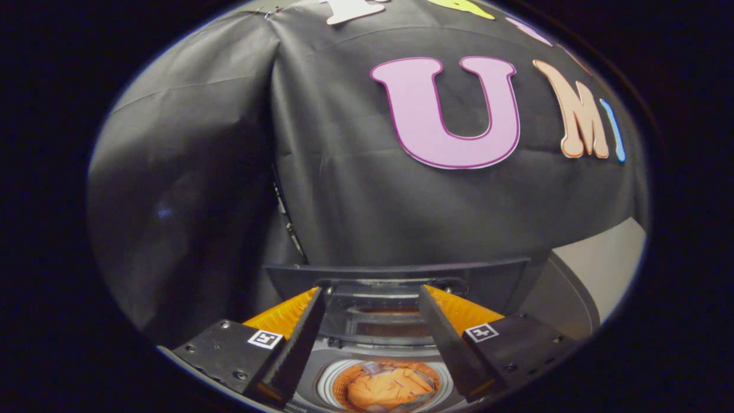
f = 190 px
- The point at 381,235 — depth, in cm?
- about 44.8 cm
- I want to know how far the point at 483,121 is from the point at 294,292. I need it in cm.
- about 48.1 cm
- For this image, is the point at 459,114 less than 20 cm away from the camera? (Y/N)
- N
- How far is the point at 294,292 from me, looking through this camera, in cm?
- about 23.3 cm
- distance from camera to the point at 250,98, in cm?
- about 25.1 cm
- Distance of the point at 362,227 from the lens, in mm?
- about 447 mm
